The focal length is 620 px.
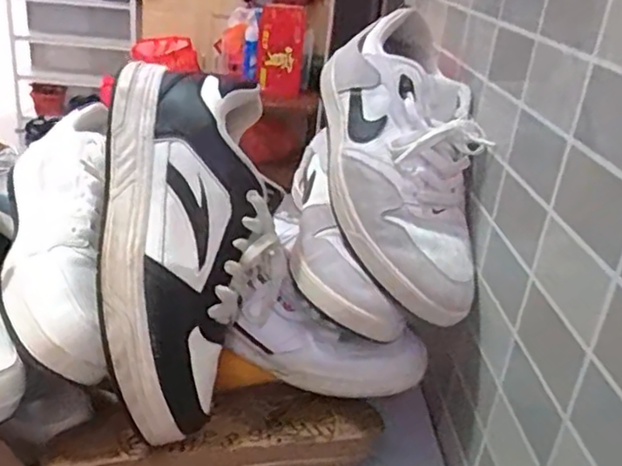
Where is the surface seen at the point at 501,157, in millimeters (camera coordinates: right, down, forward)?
(126, -51, 431)

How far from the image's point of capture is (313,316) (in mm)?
488

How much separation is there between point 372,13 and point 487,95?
917mm

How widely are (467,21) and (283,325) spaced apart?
0.939 ft

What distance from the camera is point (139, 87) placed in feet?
1.466

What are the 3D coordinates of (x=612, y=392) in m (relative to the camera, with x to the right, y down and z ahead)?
(0.133, 0.071, 0.289)

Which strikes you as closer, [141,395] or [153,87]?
[141,395]

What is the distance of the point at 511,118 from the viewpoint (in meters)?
0.417

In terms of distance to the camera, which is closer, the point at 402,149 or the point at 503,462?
the point at 503,462

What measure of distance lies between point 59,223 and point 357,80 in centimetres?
26.0

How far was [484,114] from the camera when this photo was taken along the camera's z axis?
1.514ft

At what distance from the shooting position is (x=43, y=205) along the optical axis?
0.501 meters

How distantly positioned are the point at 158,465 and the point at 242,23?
2.409m

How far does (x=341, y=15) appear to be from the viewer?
53.66 inches

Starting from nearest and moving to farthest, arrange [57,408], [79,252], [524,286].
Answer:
[524,286] → [79,252] → [57,408]

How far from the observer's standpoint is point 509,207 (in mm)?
413

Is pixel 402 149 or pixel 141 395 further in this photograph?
pixel 402 149

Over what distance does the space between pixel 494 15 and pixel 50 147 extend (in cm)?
38.4

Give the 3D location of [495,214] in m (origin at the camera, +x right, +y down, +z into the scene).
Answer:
(0.123, -0.012, 0.434)

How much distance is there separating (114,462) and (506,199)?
31.9 cm

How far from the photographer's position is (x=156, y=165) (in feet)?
1.411

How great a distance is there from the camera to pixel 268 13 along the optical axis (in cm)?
249.2

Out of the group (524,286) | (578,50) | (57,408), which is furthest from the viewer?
(57,408)
